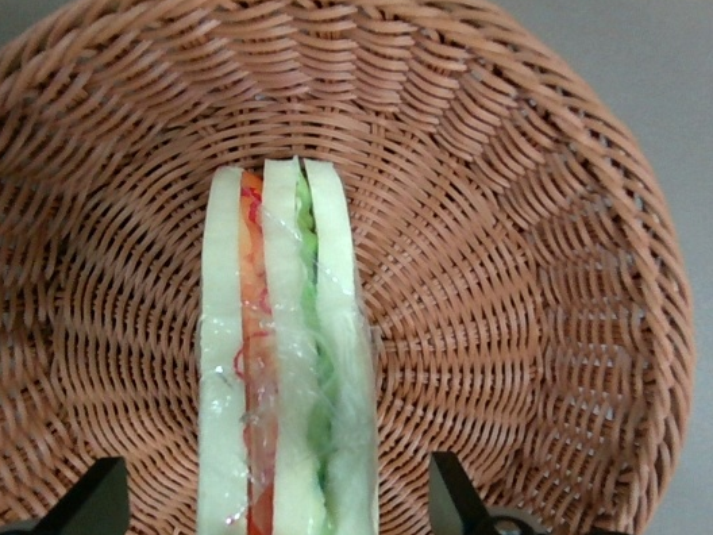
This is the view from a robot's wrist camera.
Measured from the camera, the basket seen at [513, 234] is 22 cm away.
Measured from the camera, pixel [670, 133] is 23 cm away.
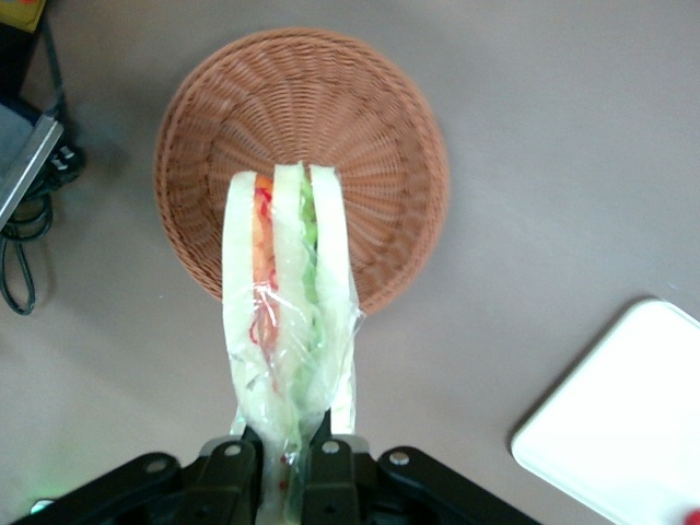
Measured from the camera, the sandwich seen at [287, 317] is 13 cm away.
Measured from the camera, the empty basket seen at [318, 121] is 44 cm away.
